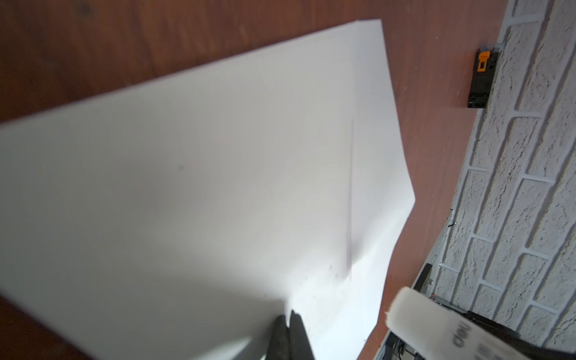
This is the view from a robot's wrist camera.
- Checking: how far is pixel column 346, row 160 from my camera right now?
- Its depth is about 0.101 m.
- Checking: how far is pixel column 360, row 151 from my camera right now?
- Its depth is about 0.109 m.
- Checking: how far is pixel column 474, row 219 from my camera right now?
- Its depth is about 0.557 m.
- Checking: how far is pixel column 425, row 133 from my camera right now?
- Its depth is about 0.201 m.
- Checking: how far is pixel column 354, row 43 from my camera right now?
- Its depth is about 0.090 m.
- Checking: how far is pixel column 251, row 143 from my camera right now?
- Its depth is about 0.064 m.
